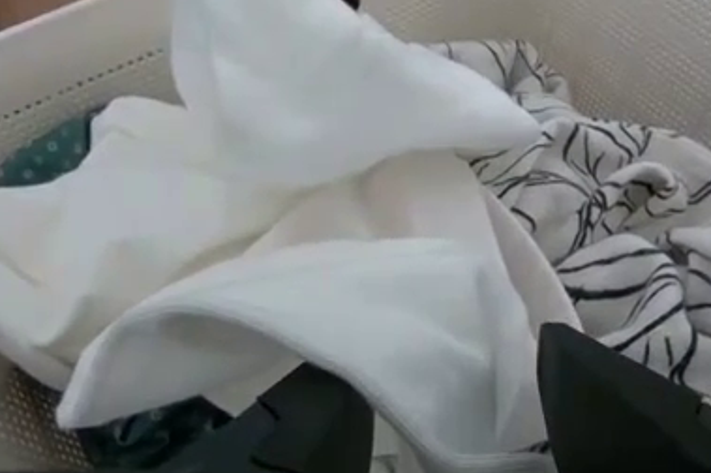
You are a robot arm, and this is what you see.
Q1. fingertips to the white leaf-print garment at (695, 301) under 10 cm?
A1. Yes

